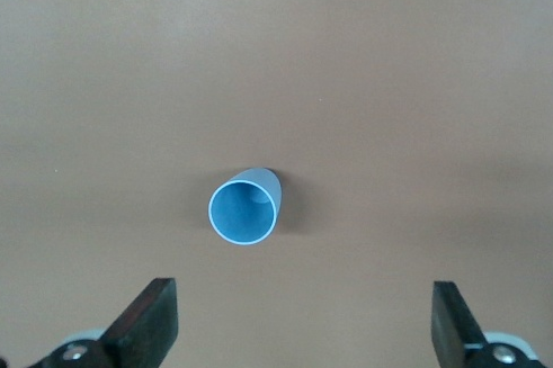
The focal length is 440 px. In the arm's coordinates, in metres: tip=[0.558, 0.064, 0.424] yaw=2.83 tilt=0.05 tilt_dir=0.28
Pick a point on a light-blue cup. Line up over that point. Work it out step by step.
Light-blue cup: pixel (246, 204)
Going straight down, the gripper lands at: (339, 131)
Gap right in the image ≈ -0.125 m
Gap up in the image ≈ -0.093 m
Image right, in the arm's axes = (cos(yaw), sin(yaw)) = (cos(2.83), sin(2.83)) = (-0.952, 0.307)
Image up, in the arm's axes = (-sin(yaw), cos(yaw)) = (-0.307, -0.952)
Move = gap right × image right + gap up × image up = -0.125 × (-0.952, 0.307) + (-0.093) × (-0.307, -0.952) = (0.148, 0.050) m
New position = tip + move = (0.558, 0.064) + (0.148, 0.050) = (0.706, 0.114) m
Length of the move = √(0.148² + 0.050²) = 0.156 m
Already lined up (within 0.02 m)? 0.156 ≥ 0.02, so no
